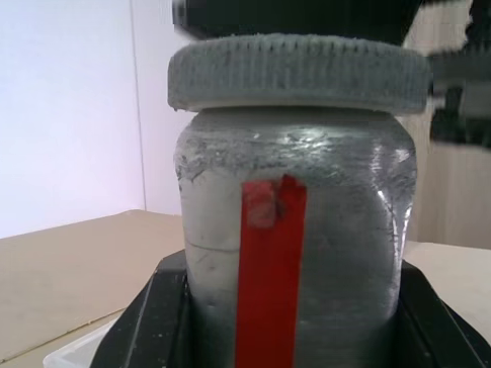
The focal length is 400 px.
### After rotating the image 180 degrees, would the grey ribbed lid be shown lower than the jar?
yes

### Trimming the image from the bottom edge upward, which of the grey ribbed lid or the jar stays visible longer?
the grey ribbed lid

